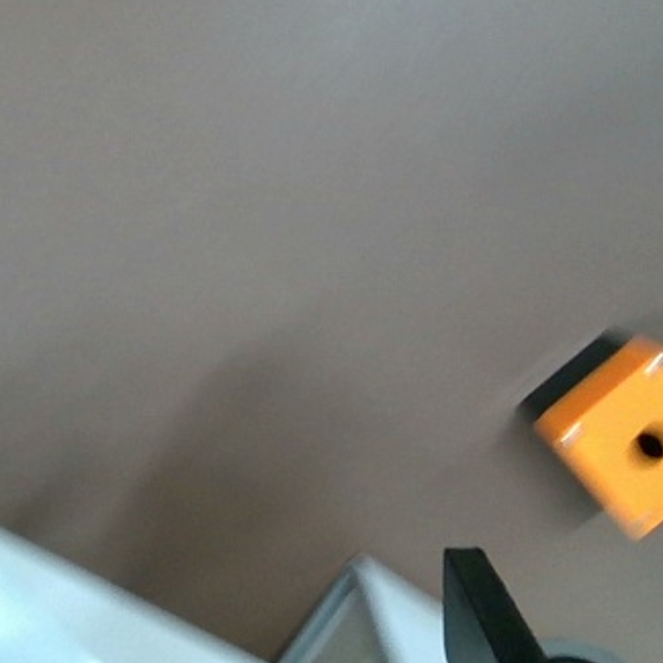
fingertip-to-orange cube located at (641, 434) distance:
348 mm
